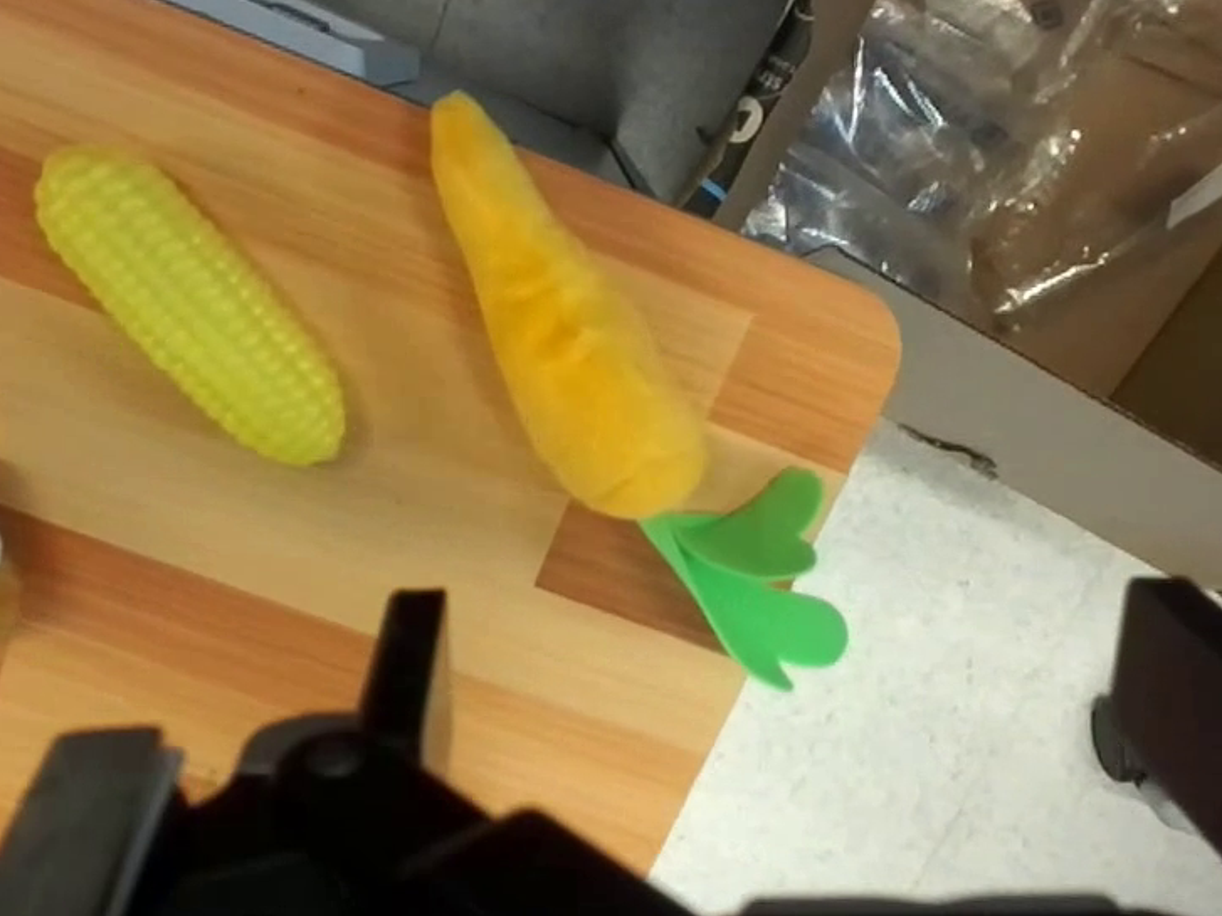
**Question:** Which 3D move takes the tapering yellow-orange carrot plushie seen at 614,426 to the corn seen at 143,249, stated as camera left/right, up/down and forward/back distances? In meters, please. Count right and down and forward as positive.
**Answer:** (-0.106, -0.039, -0.010)

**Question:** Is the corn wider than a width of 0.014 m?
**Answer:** yes

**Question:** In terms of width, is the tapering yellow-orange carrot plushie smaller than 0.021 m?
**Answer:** no

